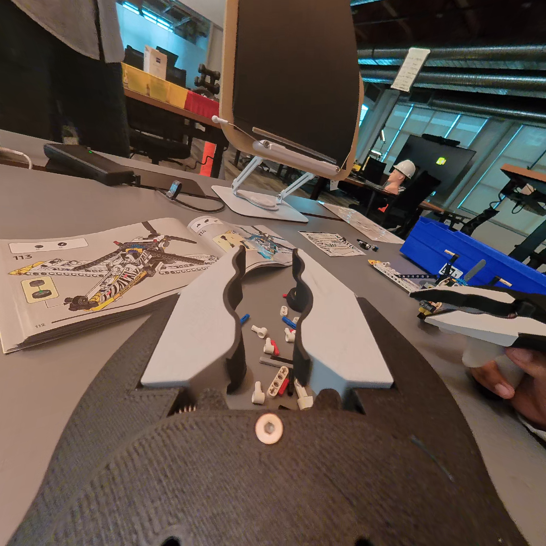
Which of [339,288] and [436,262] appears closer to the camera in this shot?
[339,288]

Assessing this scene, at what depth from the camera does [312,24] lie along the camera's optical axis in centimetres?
42.7

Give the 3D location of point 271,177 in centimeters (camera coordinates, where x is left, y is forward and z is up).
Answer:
(3.9, 486.3, 203.1)

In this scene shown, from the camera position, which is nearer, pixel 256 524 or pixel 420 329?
pixel 256 524

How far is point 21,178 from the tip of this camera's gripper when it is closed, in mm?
393

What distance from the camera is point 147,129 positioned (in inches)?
69.54

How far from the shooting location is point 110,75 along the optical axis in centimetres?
59.5

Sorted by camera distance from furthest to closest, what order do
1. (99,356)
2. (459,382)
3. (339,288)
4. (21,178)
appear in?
(21,178) → (459,382) → (99,356) → (339,288)

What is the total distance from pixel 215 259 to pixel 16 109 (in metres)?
0.660

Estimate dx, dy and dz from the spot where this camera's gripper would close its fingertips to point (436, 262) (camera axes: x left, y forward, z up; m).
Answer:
(-0.403, 0.414, 0.011)

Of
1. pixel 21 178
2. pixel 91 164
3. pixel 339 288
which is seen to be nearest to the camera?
pixel 339 288

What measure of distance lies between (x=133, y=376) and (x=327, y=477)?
5.5 centimetres

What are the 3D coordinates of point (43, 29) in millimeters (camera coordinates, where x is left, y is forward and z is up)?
(539, 538, 572)

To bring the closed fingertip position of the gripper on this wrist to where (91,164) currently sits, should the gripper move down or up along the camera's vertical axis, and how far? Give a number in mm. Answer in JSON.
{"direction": "up", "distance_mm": 161}

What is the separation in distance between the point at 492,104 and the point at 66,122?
7.419 meters

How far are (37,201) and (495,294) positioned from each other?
21.19 inches

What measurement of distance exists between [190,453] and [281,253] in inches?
13.76

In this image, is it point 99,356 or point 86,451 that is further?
point 99,356

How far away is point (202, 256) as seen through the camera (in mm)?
262

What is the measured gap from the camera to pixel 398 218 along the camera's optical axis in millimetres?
2528

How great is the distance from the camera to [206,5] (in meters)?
4.721

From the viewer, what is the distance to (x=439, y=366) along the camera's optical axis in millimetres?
286

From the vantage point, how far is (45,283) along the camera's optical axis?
7.23 inches

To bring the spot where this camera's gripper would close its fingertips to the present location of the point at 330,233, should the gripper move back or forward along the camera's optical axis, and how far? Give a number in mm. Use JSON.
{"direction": "forward", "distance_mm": 438}

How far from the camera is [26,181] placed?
1.013 ft

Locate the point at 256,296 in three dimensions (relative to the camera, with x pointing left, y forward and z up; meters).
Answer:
(0.019, 0.276, -0.028)

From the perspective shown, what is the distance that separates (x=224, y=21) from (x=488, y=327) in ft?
1.696
